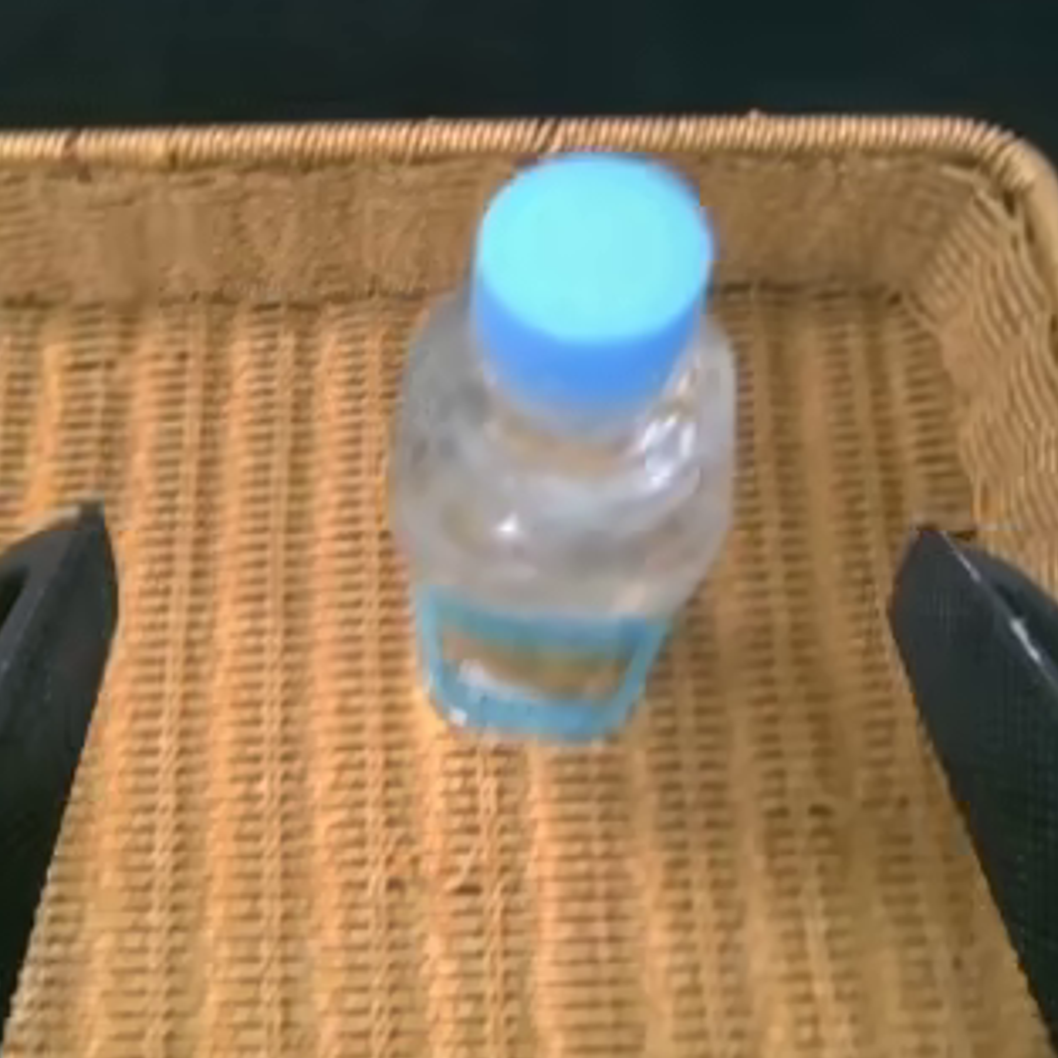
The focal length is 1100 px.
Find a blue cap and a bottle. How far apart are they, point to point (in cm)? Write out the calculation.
Blue cap: at (599, 241), depth ~ 14.2 cm
Bottle: at (569, 390), depth ~ 15.1 cm
Difference across the image ~ 1.8 cm
Depth difference = 15.1 - 14.2 = 0.9 cm
Straight-line distance = sqrt(difference across the image**2 + depth difference**2) = sqrt(1.8**2 + 0.9**2) = 2.0 cm
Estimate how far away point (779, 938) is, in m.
0.286
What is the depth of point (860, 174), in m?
0.304
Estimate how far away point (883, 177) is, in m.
0.305
